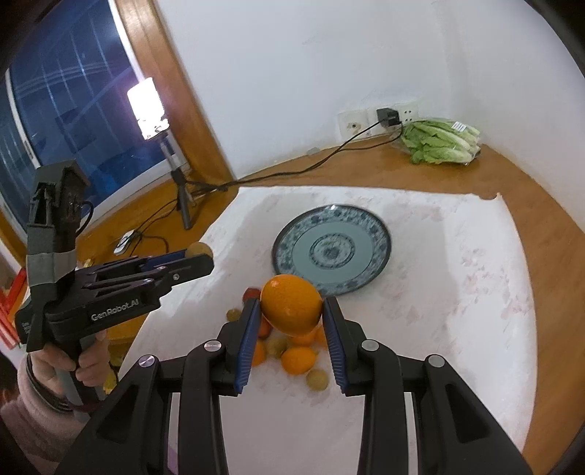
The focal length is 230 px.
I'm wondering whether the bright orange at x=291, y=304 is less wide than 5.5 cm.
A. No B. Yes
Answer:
B. Yes
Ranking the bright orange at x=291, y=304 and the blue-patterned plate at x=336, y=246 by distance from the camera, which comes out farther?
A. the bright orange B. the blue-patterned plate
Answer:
B. the blue-patterned plate
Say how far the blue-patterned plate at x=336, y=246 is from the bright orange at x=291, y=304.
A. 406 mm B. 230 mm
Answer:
B. 230 mm
